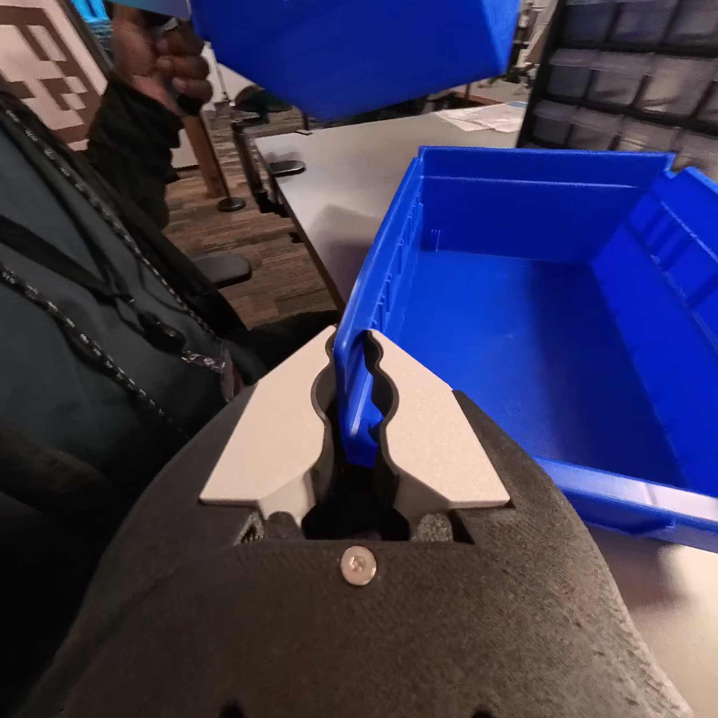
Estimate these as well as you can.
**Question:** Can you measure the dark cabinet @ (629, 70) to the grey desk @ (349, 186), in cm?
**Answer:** Around 35.3 centimetres, point to point.

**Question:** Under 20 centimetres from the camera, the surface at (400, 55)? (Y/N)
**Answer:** N

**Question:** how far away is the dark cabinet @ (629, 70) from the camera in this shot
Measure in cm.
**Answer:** Approximately 29.9 centimetres.

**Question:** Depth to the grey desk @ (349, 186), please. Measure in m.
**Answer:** Depth: 0.509 metres.

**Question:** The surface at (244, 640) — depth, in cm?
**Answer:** Around 4.2 centimetres.

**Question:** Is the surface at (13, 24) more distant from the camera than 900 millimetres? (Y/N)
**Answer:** N

